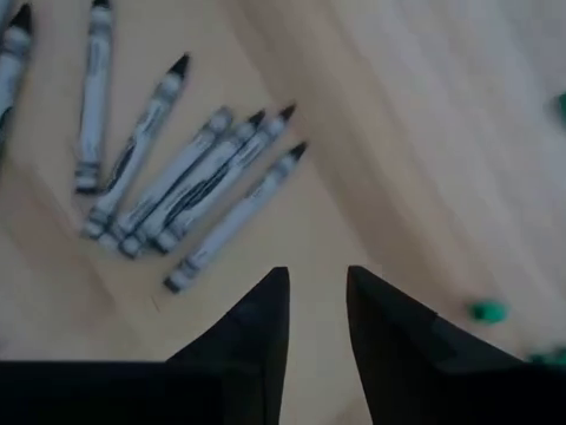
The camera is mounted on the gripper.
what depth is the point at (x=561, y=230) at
22.3 centimeters
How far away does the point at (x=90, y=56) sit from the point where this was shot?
16.6 centimeters
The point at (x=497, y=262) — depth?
21.2 centimeters
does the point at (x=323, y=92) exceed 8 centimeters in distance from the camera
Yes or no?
yes
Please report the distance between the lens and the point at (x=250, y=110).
18.4 centimeters
